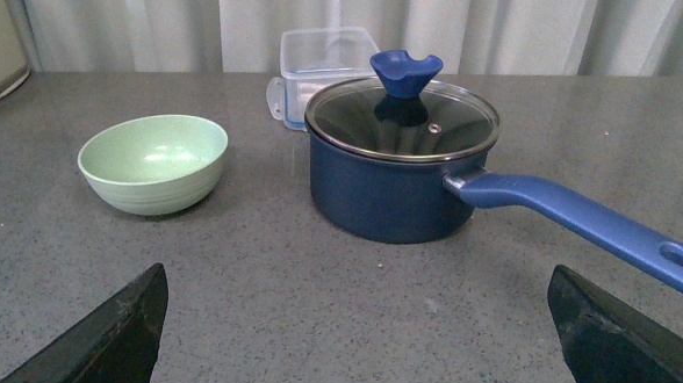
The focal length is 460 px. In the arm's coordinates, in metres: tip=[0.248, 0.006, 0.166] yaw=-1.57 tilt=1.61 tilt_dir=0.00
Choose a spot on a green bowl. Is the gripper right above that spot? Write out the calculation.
Green bowl: pixel (150, 166)
Spot straight below the gripper: below the picture
Gap right in the picture ≈ -0.183 m
Gap up in the picture ≈ 0.354 m
Picture right, in the arm's axes = (cos(yaw), sin(yaw)) = (cos(-1.57), sin(-1.57)) = (0.001, -1.000)
Picture up, in the arm's axes = (-sin(yaw), cos(yaw)) = (1.000, 0.001)
Move = gap right × picture right + gap up × picture up = -0.183 × (0.001, -1.000) + 0.354 × (1.000, 0.001) = (0.354, 0.183) m
Target = tip + move = (0.248, 0.006) + (0.354, 0.183) = (0.602, 0.189) m
Distance to move = √(0.354² + 0.183²) = 0.399 m
Lined up (within 0.02 m)? 0.399 ≥ 0.02, so no
